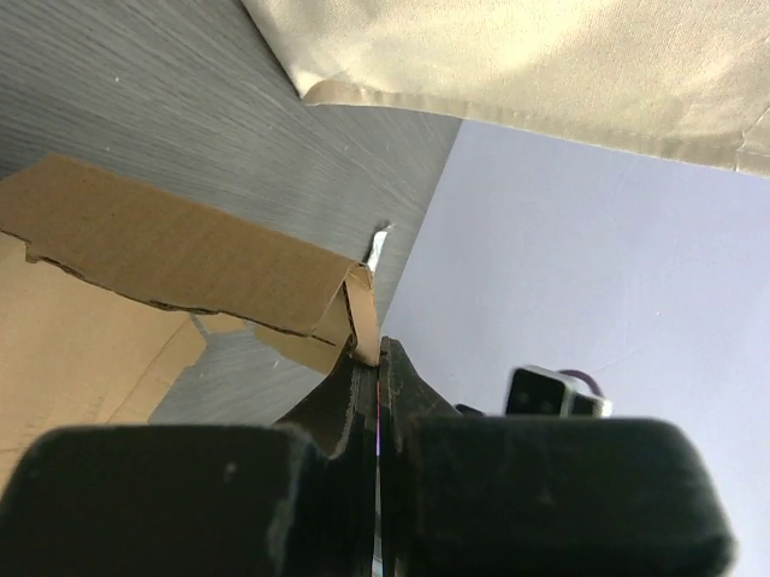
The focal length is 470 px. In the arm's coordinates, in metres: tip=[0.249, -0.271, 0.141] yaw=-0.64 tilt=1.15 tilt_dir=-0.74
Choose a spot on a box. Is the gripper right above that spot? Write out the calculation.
Box: pixel (100, 333)
Spot straight below the gripper: (74, 226)
Gap right in the image ~ -0.021 m (measured parallel to the ground, though from here the point appears right of the landing spot)
Gap up in the image ~ -0.048 m
Image right, in the arm's axes = (cos(yaw), sin(yaw)) = (cos(-0.64), sin(-0.64)) = (0.802, -0.597)
Image up, in the arm's axes = (-sin(yaw), cos(yaw)) = (0.597, 0.802)
Move = gap right * image right + gap up * image up = -0.021 * (0.802, -0.597) + (-0.048) * (0.597, 0.802) = (-0.045, -0.026) m
New position = tip + move = (0.249, -0.271) + (-0.045, -0.026) = (0.204, -0.297) m
Length of the move = sqrt((-0.045)**2 + (-0.026)**2) = 0.052 m
Lined up (within 0.02 m)? 0.052 >= 0.02, so no
